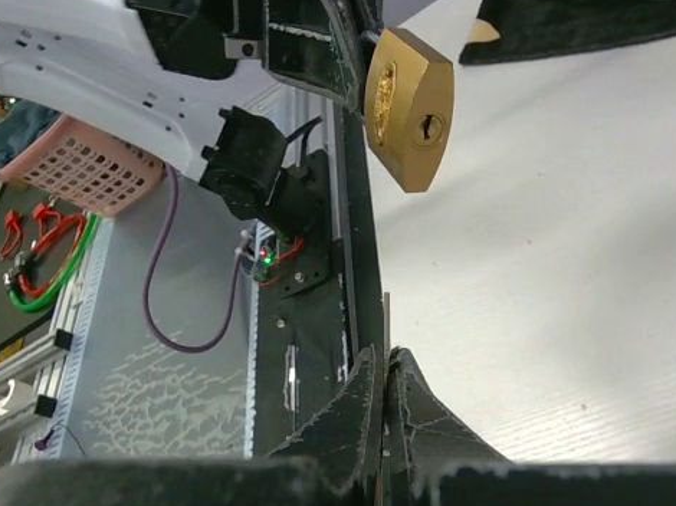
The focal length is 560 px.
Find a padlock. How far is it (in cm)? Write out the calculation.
Pixel: (409, 109)
Opposite edges: (409, 32), (409, 191)
Size in pixels = 191 - 32 = 159 px
Real size ≈ 5.5 cm
Depth = focal length · real size / size in pixels = 560 · 5.5 / 159 = 19.4 cm
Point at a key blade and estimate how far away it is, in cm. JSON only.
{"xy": [384, 325], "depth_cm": 51.6}
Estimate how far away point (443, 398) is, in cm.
45.3
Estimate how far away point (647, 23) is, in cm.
49.3
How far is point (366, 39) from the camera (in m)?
0.224
